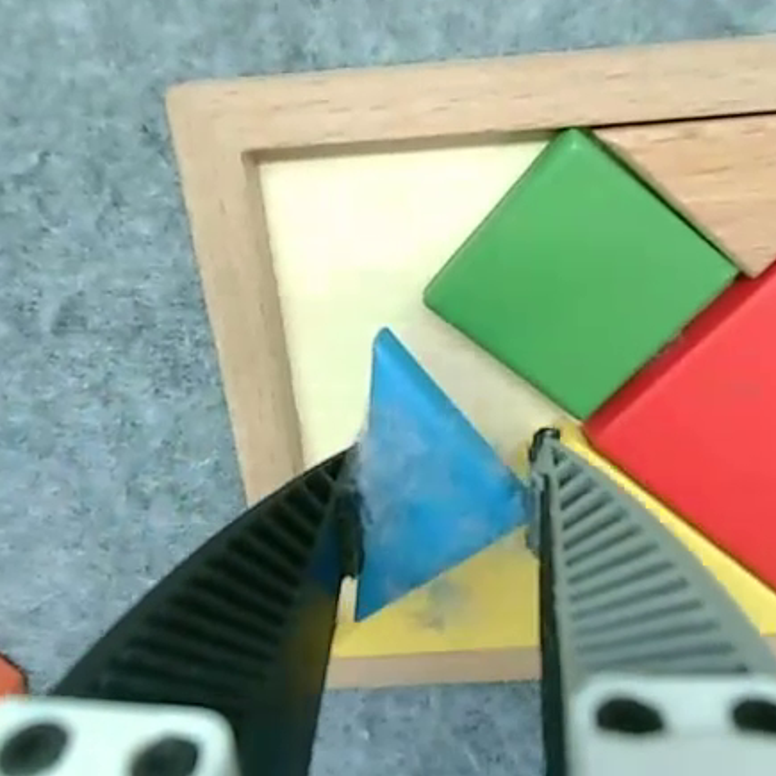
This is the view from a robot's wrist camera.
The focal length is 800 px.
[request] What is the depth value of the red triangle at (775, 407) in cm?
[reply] Roughly 13.4 cm from the viewpoint.
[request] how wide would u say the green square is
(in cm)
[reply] Probably around 3.5 cm.
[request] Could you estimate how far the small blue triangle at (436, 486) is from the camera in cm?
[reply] Approximately 11.5 cm.
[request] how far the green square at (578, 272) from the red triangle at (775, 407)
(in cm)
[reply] Straight line: 4.1 cm.
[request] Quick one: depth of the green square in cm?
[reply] That's 12.5 cm.
